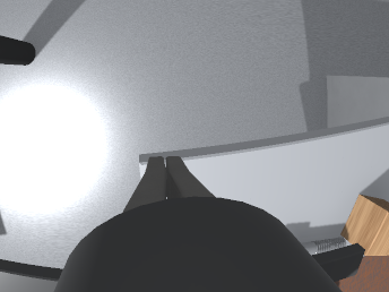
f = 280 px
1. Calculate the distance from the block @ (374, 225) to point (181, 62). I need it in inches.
Going straight from the block @ (374, 225) to point (181, 62) covers 33.9 inches.
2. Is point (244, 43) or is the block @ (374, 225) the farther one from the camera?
Depth comparison of point (244, 43) and the block @ (374, 225): the farther is point (244, 43).
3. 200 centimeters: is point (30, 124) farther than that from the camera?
no
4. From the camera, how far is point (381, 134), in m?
The range from the camera to point (381, 134) is 0.277 meters.
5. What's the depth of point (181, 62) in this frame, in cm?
Seen from the camera, point (181, 62) lies at a depth of 98.4 centimeters.
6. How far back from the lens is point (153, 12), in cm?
The camera is separated from point (153, 12) by 92.0 centimeters.
